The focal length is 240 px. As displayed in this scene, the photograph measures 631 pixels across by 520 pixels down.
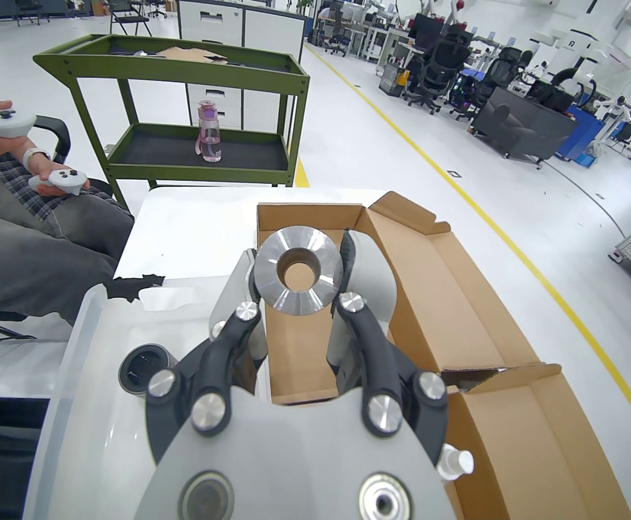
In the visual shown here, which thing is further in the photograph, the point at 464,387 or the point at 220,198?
the point at 220,198

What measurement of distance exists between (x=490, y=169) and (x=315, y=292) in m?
3.226

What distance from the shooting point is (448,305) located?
1.288 feet

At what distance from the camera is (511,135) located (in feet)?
8.686

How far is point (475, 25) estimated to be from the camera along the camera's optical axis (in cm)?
472.0

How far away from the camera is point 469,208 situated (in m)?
1.802

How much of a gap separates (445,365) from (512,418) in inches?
4.74

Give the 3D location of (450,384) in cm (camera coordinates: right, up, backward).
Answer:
(17.6, -16.2, -27.8)

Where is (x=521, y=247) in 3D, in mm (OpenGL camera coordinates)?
(1533, 35, -1595)

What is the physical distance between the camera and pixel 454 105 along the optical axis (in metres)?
3.705

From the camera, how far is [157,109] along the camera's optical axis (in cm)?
208.0

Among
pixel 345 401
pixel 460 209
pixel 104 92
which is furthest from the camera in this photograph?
pixel 104 92

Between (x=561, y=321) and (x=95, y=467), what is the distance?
1.945 meters

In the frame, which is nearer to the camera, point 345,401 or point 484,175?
point 345,401

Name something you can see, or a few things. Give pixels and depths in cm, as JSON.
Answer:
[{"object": "green cart", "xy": [173, 74], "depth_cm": 59.9}, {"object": "bearing", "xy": [143, 368], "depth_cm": 25.2}]

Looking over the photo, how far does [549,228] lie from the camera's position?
73.79 inches

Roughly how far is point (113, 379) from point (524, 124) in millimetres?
3976

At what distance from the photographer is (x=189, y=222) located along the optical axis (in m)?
0.476
